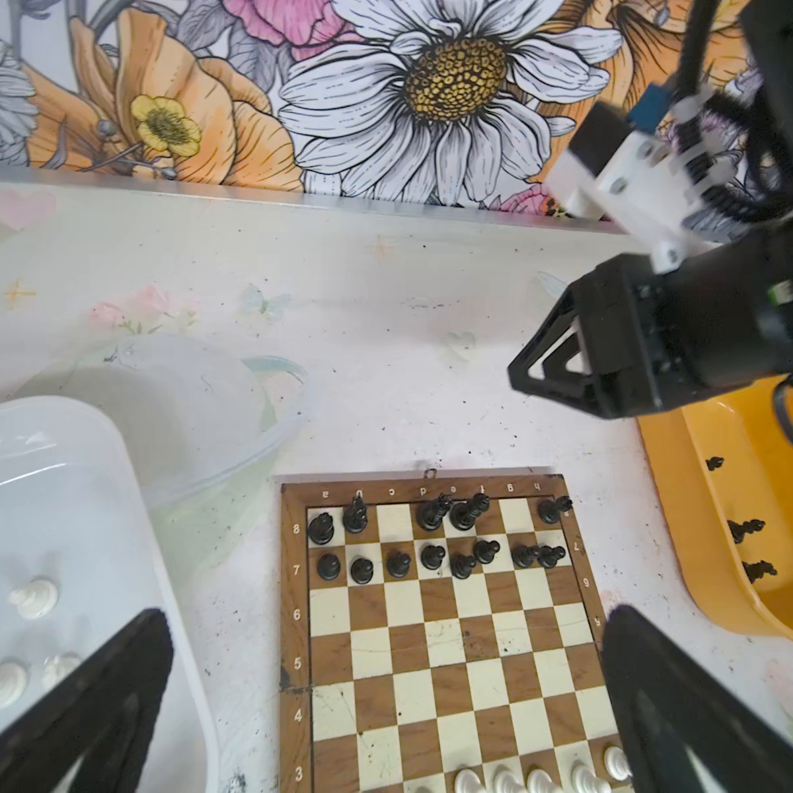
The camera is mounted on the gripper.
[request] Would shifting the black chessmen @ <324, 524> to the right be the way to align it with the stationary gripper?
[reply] Yes.
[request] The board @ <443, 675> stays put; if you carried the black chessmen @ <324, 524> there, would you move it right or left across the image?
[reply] Right.
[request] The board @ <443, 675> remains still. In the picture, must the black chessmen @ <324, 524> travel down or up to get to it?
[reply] Down.
